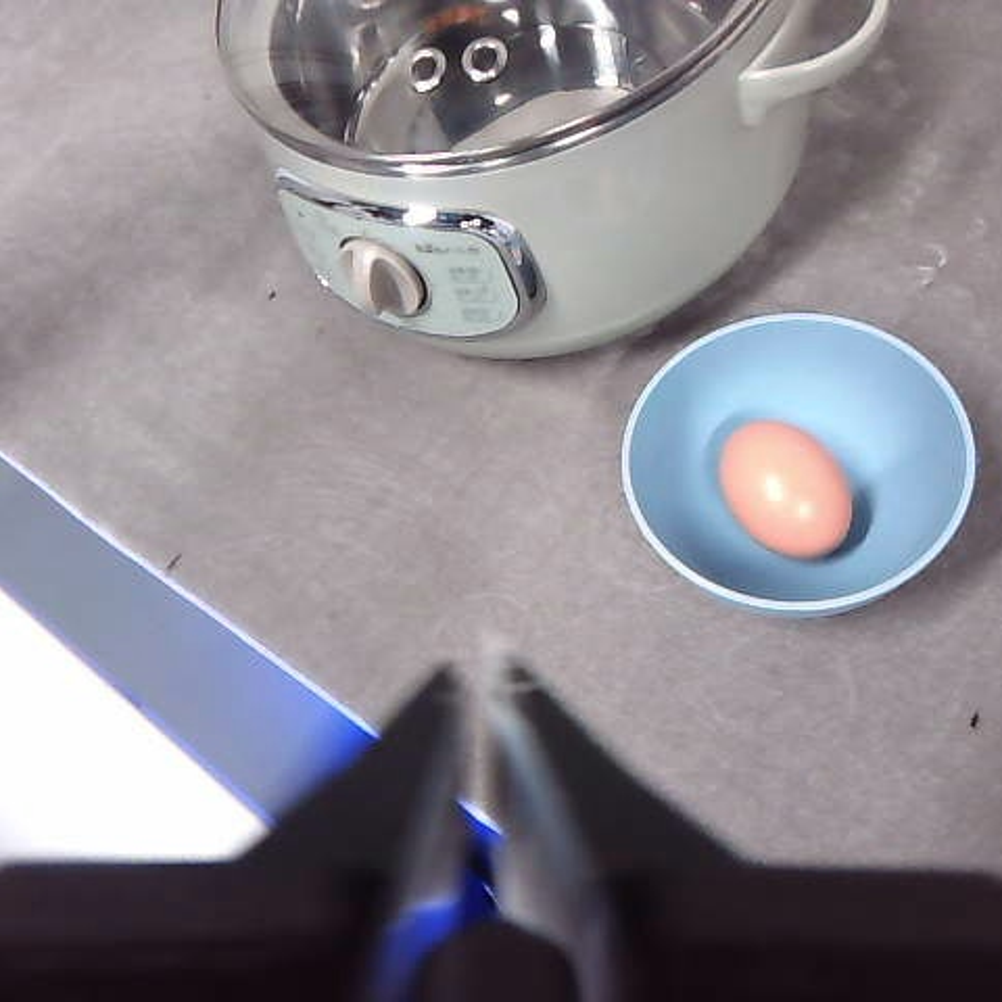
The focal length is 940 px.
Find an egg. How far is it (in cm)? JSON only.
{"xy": [788, 485], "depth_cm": 35.6}
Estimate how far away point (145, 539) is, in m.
0.46
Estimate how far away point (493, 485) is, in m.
0.43
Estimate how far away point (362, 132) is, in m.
0.46
